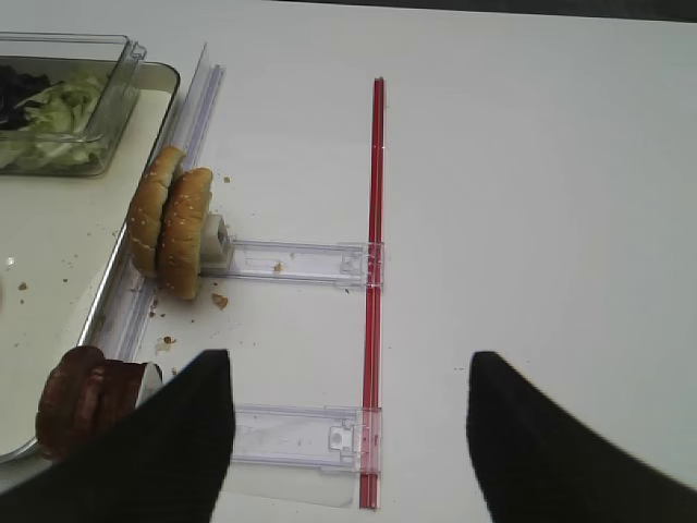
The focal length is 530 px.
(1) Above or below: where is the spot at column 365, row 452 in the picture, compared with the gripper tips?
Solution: below
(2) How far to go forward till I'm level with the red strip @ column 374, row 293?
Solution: 25.1 centimetres
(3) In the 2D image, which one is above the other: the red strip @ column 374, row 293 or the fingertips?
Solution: the red strip @ column 374, row 293
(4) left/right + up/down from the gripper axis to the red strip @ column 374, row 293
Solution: right by 1.8 centimetres / down by 10.3 centimetres
